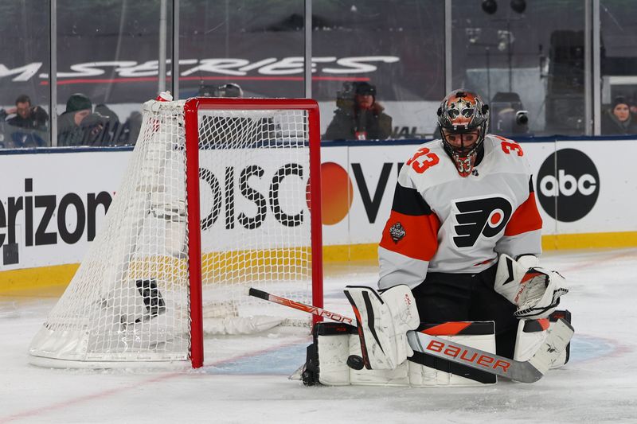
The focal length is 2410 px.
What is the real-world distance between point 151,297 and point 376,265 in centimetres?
588

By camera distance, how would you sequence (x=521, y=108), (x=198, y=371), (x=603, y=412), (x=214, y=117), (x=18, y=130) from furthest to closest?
(x=521, y=108)
(x=18, y=130)
(x=214, y=117)
(x=198, y=371)
(x=603, y=412)

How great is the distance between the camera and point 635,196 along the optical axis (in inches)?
648

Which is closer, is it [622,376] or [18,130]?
[622,376]

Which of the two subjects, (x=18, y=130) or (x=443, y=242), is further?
(x=18, y=130)

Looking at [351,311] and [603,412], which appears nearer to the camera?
[603,412]

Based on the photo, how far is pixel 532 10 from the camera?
18.2m

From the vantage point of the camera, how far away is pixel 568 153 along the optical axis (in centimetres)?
1628

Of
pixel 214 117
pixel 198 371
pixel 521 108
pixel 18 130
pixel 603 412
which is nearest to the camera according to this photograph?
pixel 603 412

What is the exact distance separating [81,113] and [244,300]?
493cm

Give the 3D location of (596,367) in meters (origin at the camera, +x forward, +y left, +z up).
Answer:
(8.26, -0.95, -0.53)

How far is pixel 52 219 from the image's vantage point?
1284cm

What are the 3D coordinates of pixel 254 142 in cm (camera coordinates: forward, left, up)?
(1062, 28, 31)

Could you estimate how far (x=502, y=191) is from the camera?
24.7ft

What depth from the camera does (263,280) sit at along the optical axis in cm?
1044

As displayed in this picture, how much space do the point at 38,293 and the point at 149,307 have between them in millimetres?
3710

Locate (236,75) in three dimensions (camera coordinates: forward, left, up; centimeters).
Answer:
(1681, 58, 95)

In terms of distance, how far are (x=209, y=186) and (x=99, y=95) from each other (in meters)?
5.46

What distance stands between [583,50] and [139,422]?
11.5 m

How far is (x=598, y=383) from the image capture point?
7.65 meters

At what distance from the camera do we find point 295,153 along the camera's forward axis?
515 inches

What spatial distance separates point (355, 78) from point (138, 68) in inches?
83.8

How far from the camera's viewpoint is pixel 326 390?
7.43 metres
